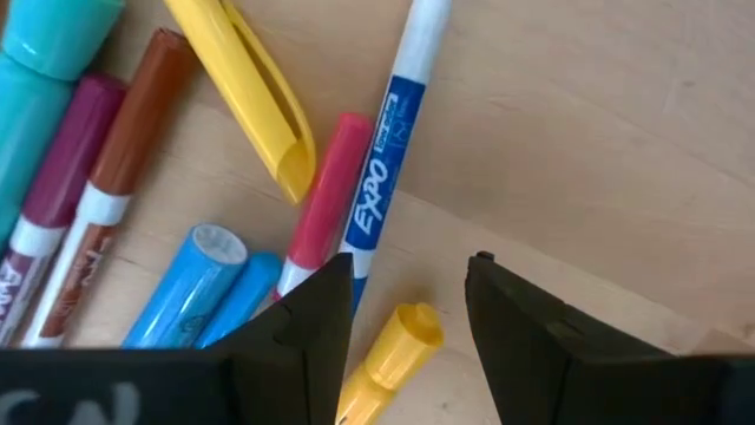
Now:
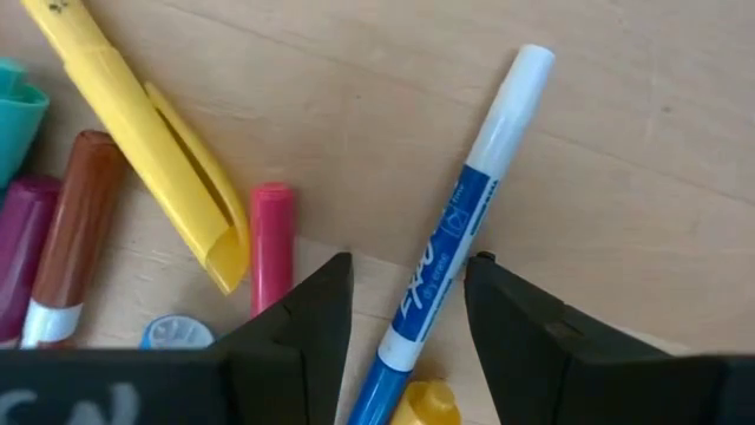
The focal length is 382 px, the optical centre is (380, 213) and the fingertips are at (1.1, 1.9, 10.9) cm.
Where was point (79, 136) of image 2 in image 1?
[157, 32]
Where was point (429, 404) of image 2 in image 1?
[419, 321]
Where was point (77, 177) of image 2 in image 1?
[149, 72]
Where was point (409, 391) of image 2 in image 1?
[404, 310]
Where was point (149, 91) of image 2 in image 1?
[225, 5]
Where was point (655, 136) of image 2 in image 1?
[671, 108]
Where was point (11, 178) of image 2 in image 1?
[82, 72]
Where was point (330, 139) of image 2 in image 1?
[374, 73]
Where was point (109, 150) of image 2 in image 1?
[183, 51]
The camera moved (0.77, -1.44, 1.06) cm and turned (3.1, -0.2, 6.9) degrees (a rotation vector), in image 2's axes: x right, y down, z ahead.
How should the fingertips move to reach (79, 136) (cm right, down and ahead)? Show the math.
In image 1: (157, 32)
Lens distortion: small
Corrected for the turn = (157, 32) rotated by (-3.1, 0.2, -6.9) degrees = (145, 84)
Parallax in x = 145 - 79 = 66 px
Pixels from centre = 145 - 380 = -235 px
Depth = (focal length * move right - pixels from centre * move ahead) / parallax = (382 * 0.77 - (-235) * 1.06) / 66 = (294.14 - (-249.1)) / 66 = 543.24 / 66 = 8.2 cm
Right of the camera = (x - centre x) * depth / focal length = (79 - 380) * 8.2 / 382 = -6.5 cm
Down from the camera = (y - centre y) * depth / focal length = (136 - 213) * 8.2 / 382 = -1.7 cm
From the fingertips = (right, down, depth) - fingertips = (-6.5, -1.7, 8.2) - (1.1, 1.9, 10.9) = (-7.6, -3.6, -2.7) cm
Between the fingers? no
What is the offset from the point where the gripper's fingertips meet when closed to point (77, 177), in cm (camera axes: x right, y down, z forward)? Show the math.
In image 1: (149, 72)
Lens distortion: small
Corrected for the turn = (149, 72) rotated by (-3.1, 0.2, -6.9) degrees = (141, 123)
Parallax in x = 141 - 77 = 64 px
Pixels from centre = 141 - 380 = -239 px
Depth = (focal length * move right - pixels from centre * move ahead) / parallax = (382 * 0.77 - (-239) * 1.06) / 64 = (294.14 - (-253.34)) / 64 = 547.48 / 64 = 8.6 cm
Right of the camera = (x - centre x) * depth / focal length = (77 - 380) * 8.6 / 382 = -6.8 cm
Down from the camera = (y - centre y) * depth / focal length = (177 - 213) * 8.6 / 382 = -0.8 cm
From the fingertips = (right, down, depth) - fingertips = (-6.8, -0.8, 8.6) - (1.1, 1.9, 10.9) = (-7.9, -2.7, -2.3) cm
Between the fingers? no
